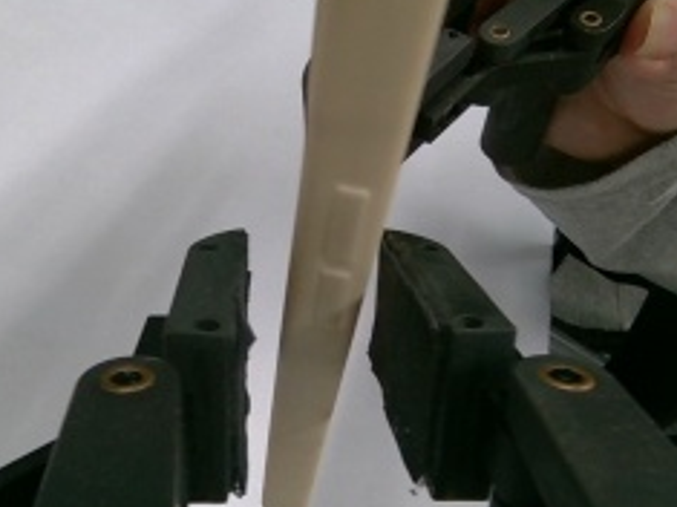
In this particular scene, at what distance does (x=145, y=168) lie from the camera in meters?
0.313

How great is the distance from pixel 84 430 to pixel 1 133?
0.271 m

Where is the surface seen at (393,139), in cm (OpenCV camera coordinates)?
(0.6, -1.3, 7.4)

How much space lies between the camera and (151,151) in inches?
12.73

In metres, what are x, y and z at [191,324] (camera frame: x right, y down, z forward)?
(-0.020, 0.009, 0.082)

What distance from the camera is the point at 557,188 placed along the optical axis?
0.948 feet

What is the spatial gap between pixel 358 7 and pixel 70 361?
0.210m

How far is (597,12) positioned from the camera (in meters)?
0.168

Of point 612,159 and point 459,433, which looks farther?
point 612,159

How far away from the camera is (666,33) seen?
18.2 centimetres

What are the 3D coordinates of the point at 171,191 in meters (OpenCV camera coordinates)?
(-0.085, -0.031, 0.312)

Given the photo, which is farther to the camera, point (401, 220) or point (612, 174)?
point (401, 220)

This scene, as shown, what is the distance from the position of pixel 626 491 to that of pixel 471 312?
0.107 feet

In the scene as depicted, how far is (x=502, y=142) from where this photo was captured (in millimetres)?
260

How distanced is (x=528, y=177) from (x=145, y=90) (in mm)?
212

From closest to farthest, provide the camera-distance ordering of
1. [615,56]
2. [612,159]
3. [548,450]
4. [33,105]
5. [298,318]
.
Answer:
1. [548,450]
2. [298,318]
3. [615,56]
4. [612,159]
5. [33,105]

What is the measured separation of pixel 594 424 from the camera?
0.220 feet

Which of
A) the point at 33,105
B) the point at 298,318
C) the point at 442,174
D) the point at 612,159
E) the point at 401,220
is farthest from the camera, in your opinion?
the point at 442,174

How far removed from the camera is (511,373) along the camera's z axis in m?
0.077

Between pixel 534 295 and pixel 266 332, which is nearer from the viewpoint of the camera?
pixel 266 332

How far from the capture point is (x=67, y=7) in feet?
1.201

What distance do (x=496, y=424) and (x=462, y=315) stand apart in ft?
0.048

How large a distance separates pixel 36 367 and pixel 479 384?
7.72 inches
